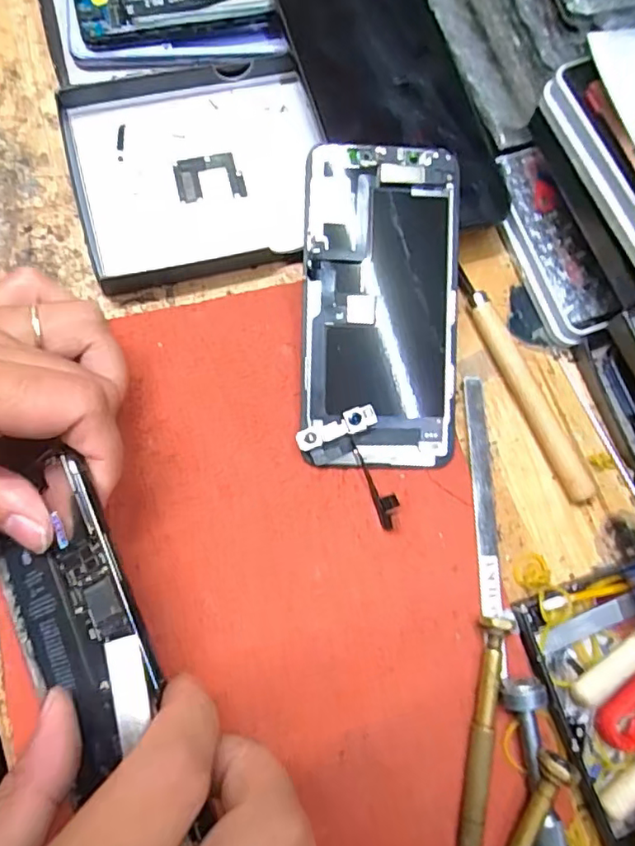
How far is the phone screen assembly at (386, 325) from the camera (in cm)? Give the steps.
Endpoints: (384, 147), (374, 467)
Physical size ≈ 14.0 cm
Apparent size = √((384 - 374)² + (467 - 147)²) = 320 px
Focal length ≈ 560 px
Distance = focal length × physical size / apparent size = 560 × 14.0 / 320 = 24.5 cm
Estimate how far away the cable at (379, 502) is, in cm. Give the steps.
Endpoints: (351, 439), (387, 531)
Physical size ≈ 4.3 cm
Apparent size = √((387 - 351)² + (531 - 439)²) = 99 px
Distance = focal length × physical size / apparent size = 560 × 4.3 / 99 = 24.3 cm
